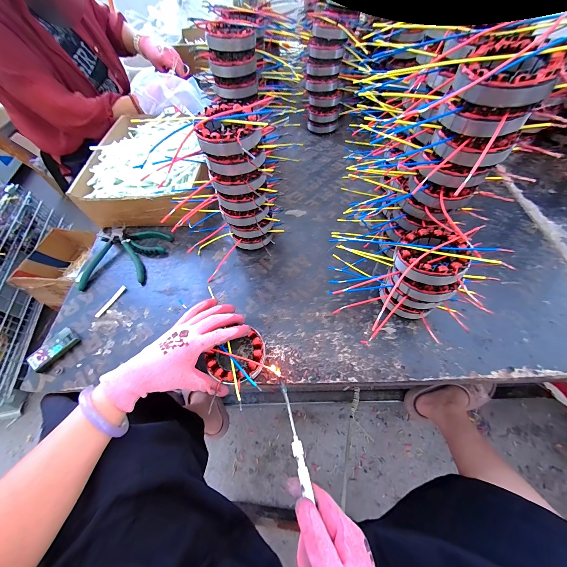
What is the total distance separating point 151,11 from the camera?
1.096 m

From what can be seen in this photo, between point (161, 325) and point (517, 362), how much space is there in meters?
0.553

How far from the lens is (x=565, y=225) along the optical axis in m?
0.485

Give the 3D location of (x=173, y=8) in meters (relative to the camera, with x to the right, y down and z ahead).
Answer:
(-0.460, -1.145, 1.022)

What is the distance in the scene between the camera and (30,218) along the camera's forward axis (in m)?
1.004

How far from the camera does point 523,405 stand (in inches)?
31.15

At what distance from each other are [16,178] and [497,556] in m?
2.545

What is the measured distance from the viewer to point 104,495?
271mm

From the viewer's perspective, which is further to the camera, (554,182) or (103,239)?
(554,182)

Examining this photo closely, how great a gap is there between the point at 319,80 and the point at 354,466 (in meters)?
1.082

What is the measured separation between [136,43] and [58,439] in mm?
1090

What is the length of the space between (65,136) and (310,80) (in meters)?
0.715

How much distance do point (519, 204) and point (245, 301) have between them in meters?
0.608

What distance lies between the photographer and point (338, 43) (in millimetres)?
569

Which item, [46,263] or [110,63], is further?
[46,263]

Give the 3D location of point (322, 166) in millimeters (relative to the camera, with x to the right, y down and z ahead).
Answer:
(102, -303, 637)

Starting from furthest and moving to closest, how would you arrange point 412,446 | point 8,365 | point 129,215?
point 8,365, point 412,446, point 129,215

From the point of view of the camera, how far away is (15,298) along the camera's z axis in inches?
34.91

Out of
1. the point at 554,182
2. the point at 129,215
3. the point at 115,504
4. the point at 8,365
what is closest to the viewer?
the point at 115,504

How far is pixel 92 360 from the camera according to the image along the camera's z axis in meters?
0.389

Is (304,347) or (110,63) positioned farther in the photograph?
(110,63)

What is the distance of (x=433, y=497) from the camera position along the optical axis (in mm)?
449

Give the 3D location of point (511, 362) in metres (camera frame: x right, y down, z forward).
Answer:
(0.331, 0.115, 0.356)
